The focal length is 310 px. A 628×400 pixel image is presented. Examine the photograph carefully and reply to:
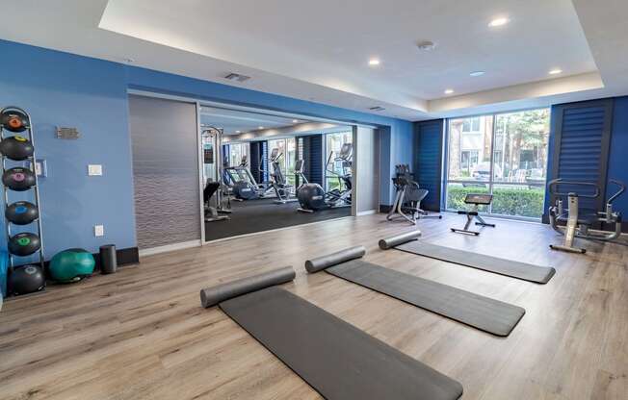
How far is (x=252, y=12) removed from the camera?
3.03m

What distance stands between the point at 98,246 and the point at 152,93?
206cm

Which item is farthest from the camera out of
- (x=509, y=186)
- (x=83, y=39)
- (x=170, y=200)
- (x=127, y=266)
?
(x=509, y=186)

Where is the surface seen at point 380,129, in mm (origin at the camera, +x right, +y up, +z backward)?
(1727, 1827, -7902)

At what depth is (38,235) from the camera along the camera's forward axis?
10.4ft

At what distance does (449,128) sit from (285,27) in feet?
19.3

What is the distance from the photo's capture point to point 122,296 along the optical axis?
2.92 m

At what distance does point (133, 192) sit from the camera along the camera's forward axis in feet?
12.8

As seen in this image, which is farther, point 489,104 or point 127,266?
point 489,104

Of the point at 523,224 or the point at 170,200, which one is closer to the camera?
the point at 170,200

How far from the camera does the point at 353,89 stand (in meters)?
5.09

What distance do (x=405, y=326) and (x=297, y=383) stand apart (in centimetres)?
100

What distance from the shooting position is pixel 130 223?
3.86m

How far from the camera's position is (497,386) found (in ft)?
5.62

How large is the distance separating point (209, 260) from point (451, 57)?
14.0 ft

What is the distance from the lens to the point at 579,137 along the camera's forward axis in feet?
18.9

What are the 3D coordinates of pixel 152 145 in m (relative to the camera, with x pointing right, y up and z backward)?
(-2.22, 0.75, -4.21)

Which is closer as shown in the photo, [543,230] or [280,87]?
[280,87]

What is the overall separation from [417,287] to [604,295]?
5.58ft

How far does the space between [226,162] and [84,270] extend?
1085cm

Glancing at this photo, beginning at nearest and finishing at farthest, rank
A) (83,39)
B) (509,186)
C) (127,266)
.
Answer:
(83,39) < (127,266) < (509,186)

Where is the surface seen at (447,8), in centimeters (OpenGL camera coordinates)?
(126, 181, -289)

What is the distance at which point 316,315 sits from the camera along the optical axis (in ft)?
8.14
